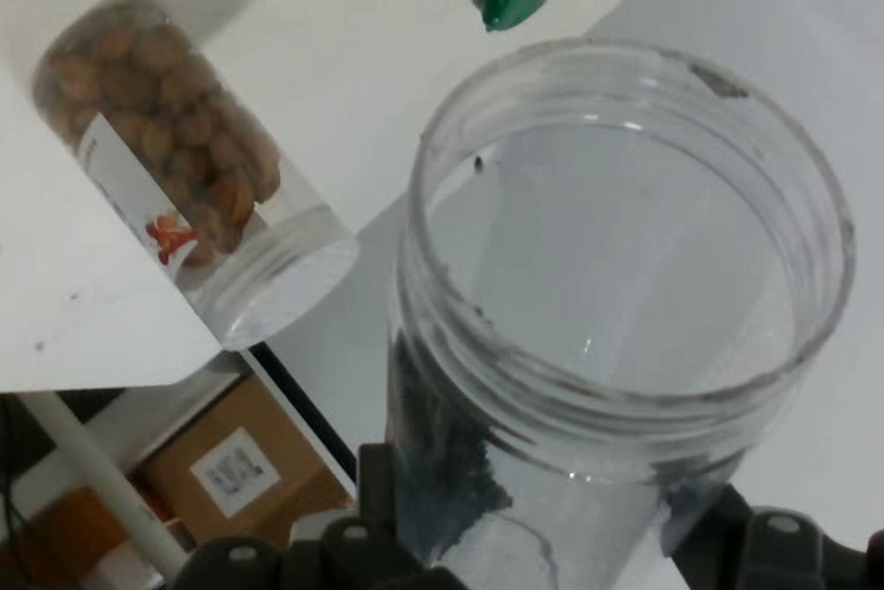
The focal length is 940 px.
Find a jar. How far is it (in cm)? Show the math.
Position in the image: (224, 214)
Endpoints: (124, 220), (253, 115)
Span in pixels = √((253 − 124)² + (220 − 115)²) = 166 px
Real span ≈ 6.2 cm
Depth = focal length × real span ÷ span in pixels = 940 × 6.2 ÷ 166 = 35.1 cm
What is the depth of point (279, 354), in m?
1.16
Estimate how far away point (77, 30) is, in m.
0.34
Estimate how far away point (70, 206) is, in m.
0.45
